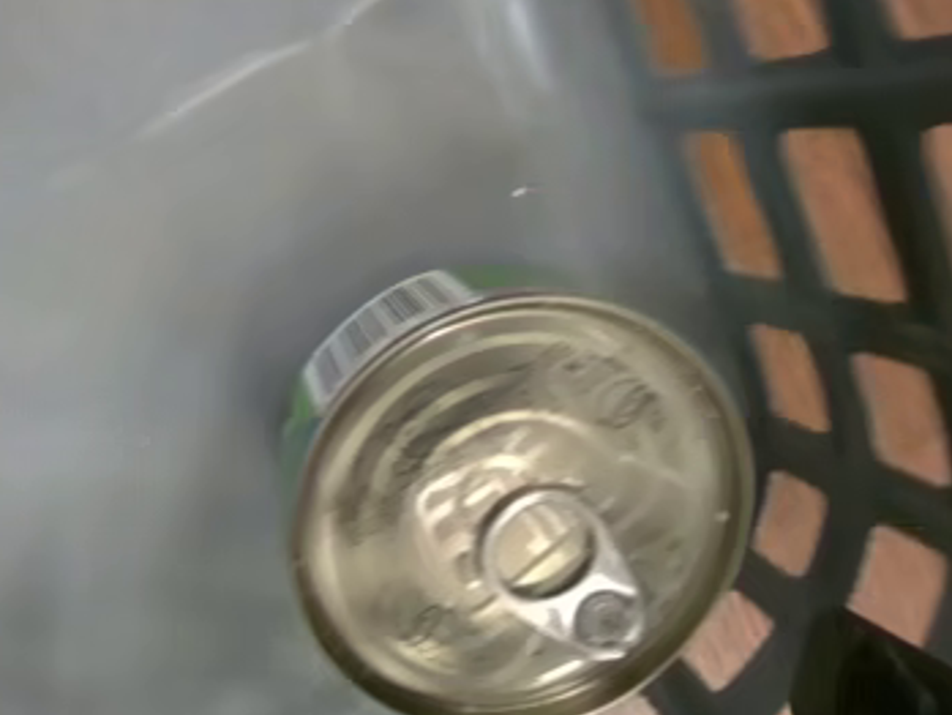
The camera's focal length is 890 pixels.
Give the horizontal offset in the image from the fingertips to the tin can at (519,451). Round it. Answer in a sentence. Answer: Measured sideways from the fingers, the position of the tin can at (519,451) is 3 cm to the right.
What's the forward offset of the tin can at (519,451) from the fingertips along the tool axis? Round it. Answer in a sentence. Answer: The forward distance from the fingertips along the tool axis to the tin can at (519,451) is 5 cm.
